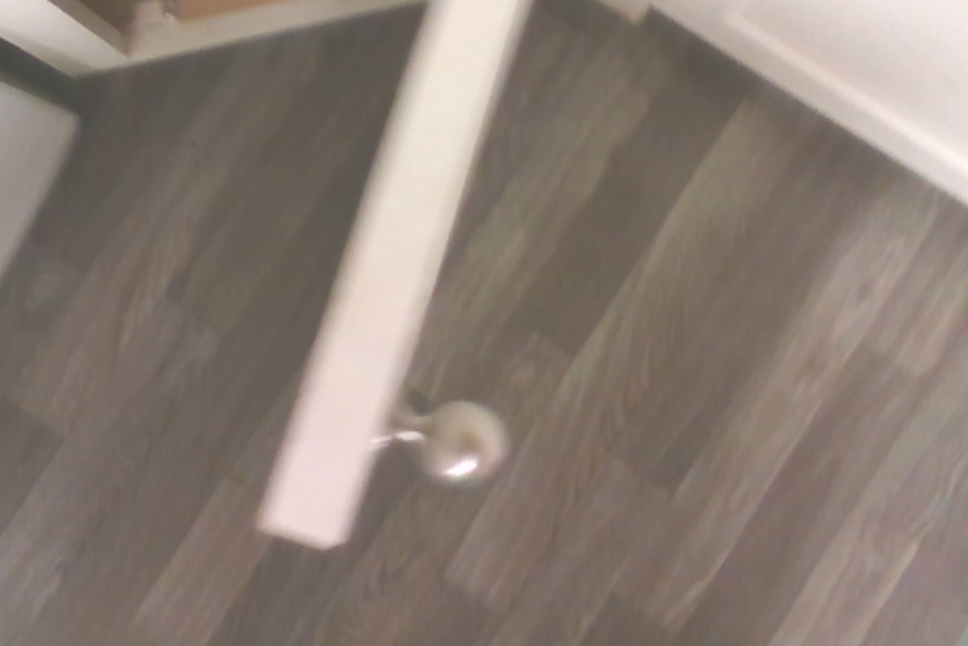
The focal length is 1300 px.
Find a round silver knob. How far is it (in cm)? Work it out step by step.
Location: (460, 445)
Edges: (425, 474), (466, 402)
Size in the image = sqrt((466 - 425)**2 + (474 - 402)**2) = 83 px
True size ~ 2.2 cm
Depth = focal length * true size / size in the image = 1300 * 2.2 / 83 = 34.5 cm
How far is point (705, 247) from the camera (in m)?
1.092
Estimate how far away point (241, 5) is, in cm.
101.9
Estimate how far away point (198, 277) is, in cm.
109.6
